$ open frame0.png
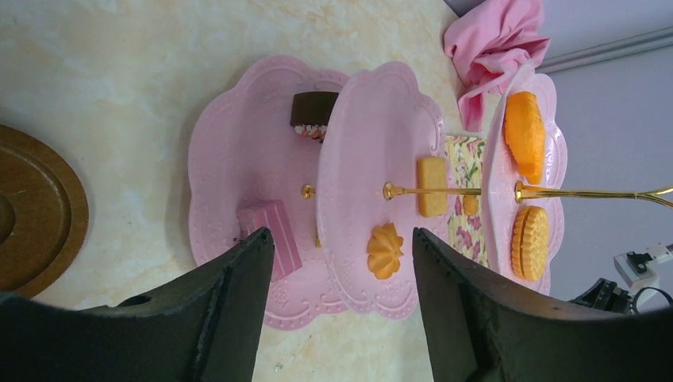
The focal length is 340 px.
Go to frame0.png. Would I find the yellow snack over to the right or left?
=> right
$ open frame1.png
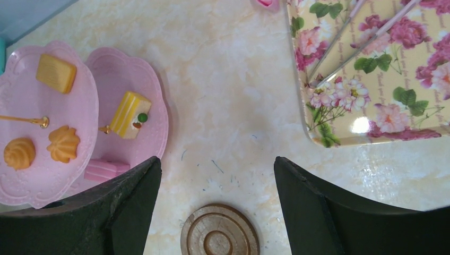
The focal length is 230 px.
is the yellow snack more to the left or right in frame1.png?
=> left
